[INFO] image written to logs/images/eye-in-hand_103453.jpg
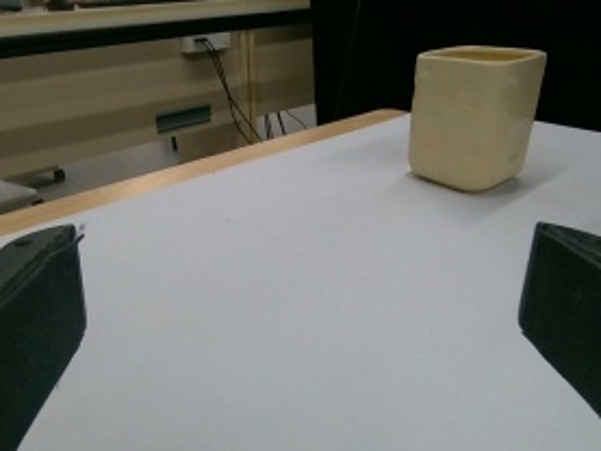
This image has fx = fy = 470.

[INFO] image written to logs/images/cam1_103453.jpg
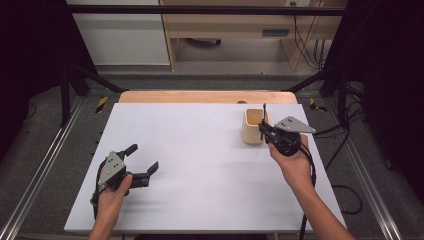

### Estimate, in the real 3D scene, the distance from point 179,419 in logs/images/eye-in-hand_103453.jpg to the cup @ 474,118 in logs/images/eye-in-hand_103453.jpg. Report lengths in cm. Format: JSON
{"estimate_cm": 31.3}

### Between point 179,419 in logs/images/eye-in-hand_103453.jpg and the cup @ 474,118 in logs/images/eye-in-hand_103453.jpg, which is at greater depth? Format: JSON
{"estimate": "cup @ 474,118 in logs/images/eye-in-hand_103453.jpg"}

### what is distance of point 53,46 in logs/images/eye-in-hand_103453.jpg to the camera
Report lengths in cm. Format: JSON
{"estimate_cm": 94.4}

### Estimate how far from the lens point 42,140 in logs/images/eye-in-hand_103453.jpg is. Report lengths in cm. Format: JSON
{"estimate_cm": 127.0}

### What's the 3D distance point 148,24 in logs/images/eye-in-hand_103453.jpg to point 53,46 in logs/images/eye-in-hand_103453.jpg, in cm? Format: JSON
{"estimate_cm": 22.3}

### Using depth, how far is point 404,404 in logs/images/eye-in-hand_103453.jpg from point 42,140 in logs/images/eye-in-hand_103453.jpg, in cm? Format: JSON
{"estimate_cm": 135.5}

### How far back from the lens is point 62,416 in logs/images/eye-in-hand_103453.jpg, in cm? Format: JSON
{"estimate_cm": 20.0}

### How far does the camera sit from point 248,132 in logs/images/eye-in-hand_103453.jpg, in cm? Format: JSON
{"estimate_cm": 175.2}

